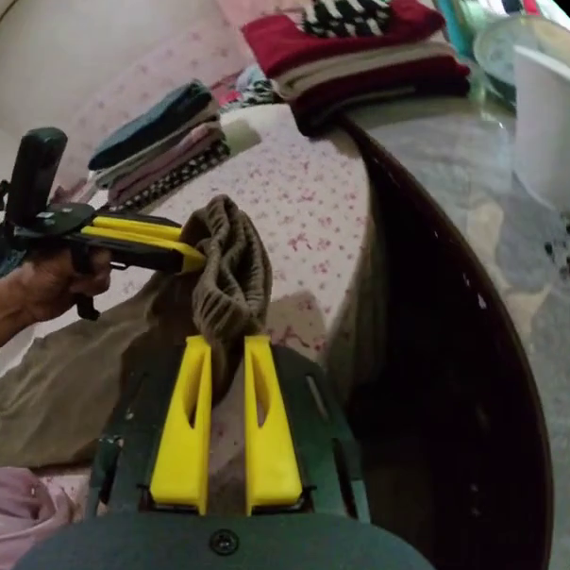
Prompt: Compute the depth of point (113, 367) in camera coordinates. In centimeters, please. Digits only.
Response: 31.3

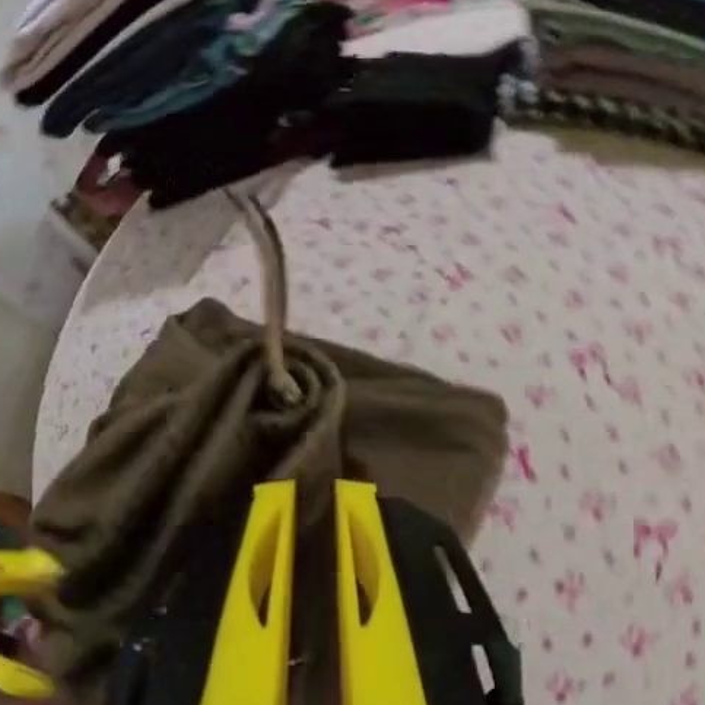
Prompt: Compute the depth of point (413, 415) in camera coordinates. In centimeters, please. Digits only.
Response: 24.8

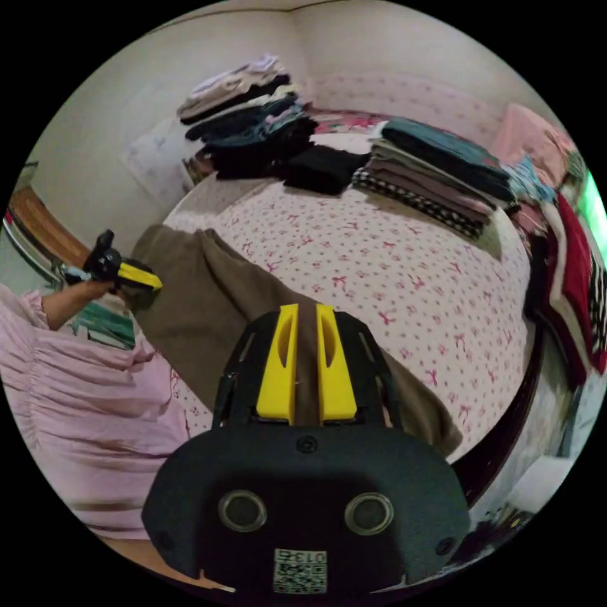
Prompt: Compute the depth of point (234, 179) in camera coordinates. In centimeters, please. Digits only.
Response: 60.4

